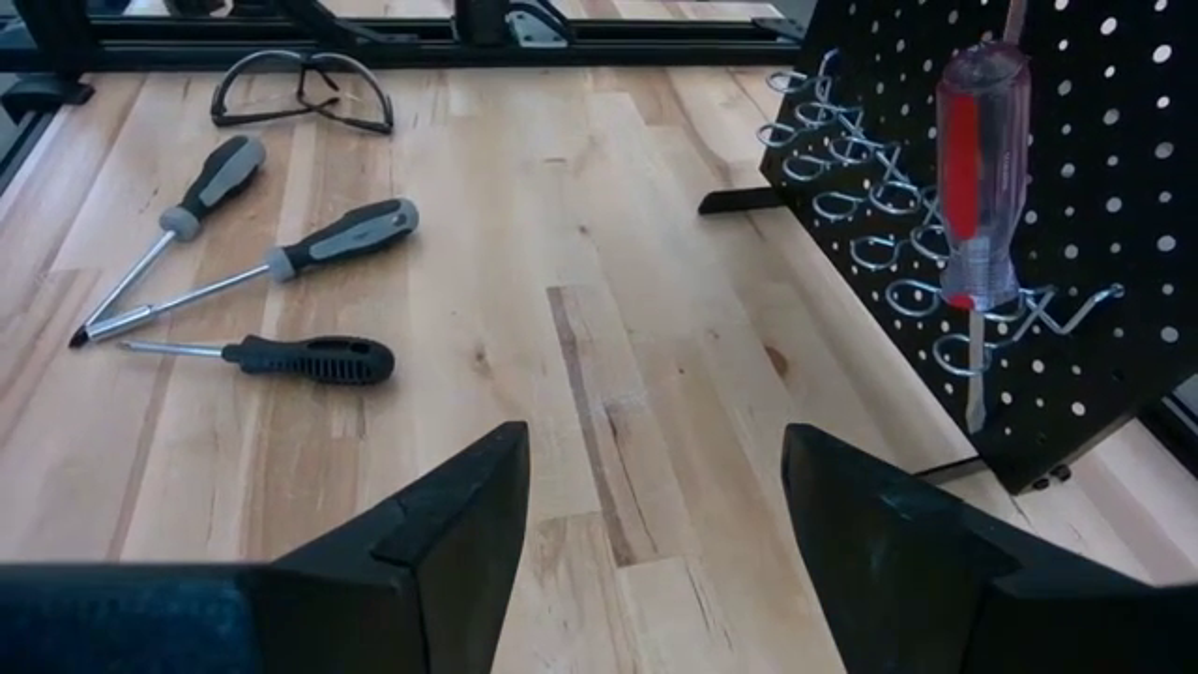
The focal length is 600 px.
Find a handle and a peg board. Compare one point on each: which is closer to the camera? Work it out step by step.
Handle: at (347, 362), depth ≈ 32.9 cm
Peg board: at (1105, 233), depth ≈ 25.6 cm
Comparison: 25.6 < 32.9
Answer: peg board
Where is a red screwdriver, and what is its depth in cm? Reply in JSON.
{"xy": [983, 90], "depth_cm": 22.1}
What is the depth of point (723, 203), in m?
0.481
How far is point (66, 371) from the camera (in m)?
0.332
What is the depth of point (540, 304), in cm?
40.0
